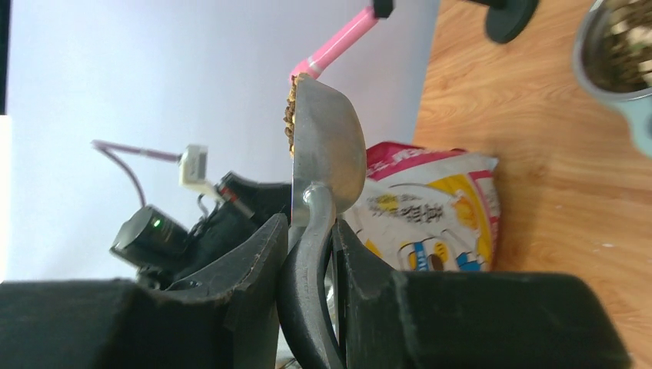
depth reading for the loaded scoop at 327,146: 16.4 cm
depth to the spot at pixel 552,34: 43.8 cm
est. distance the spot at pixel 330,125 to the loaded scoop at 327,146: 1.2 cm
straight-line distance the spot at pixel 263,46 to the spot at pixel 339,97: 68.8 cm
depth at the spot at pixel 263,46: 79.3 cm
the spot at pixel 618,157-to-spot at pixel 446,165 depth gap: 12.1 cm
